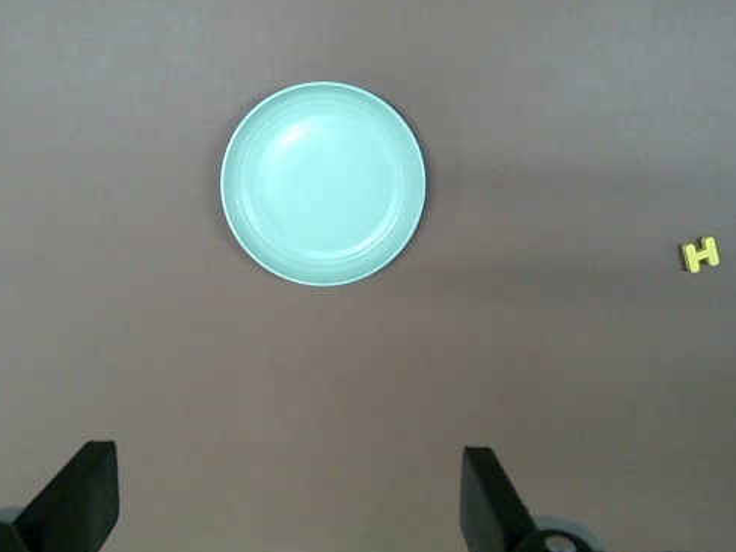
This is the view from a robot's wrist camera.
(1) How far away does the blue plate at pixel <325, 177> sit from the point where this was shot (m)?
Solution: I'd say 0.585 m.
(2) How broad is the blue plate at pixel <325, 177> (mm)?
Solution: That'd be about 198 mm.
